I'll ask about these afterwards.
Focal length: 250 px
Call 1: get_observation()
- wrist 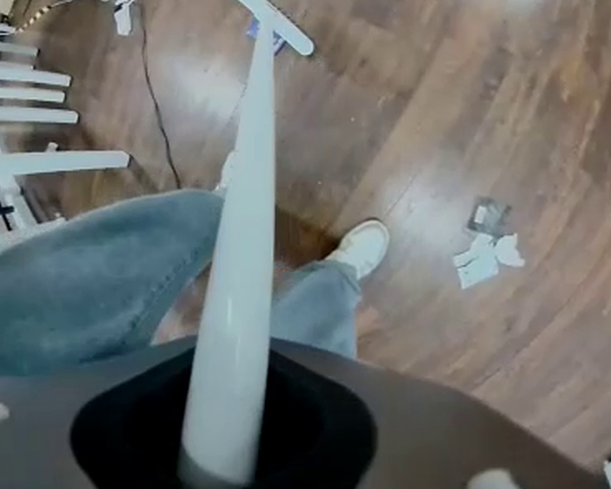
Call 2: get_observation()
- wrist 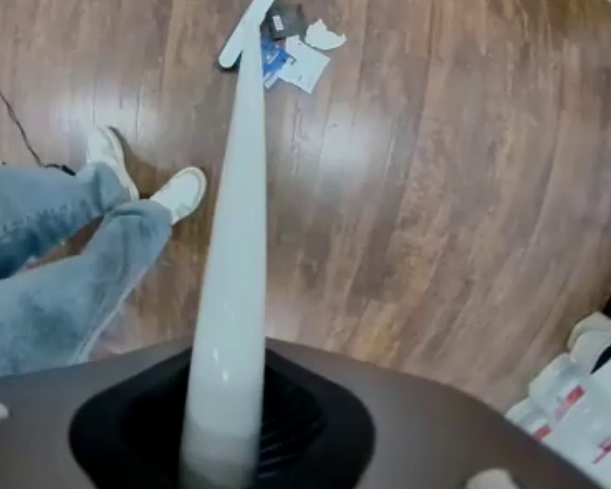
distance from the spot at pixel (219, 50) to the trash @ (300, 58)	201 millimetres
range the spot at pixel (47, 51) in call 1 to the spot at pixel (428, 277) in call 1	2328 millimetres
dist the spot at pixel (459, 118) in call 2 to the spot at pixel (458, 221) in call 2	268 millimetres
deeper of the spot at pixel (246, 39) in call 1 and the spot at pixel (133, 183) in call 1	the spot at pixel (133, 183) in call 1
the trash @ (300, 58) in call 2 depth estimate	501 millimetres
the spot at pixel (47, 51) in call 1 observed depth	749 millimetres
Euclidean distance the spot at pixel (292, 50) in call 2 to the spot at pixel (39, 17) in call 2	911 millimetres
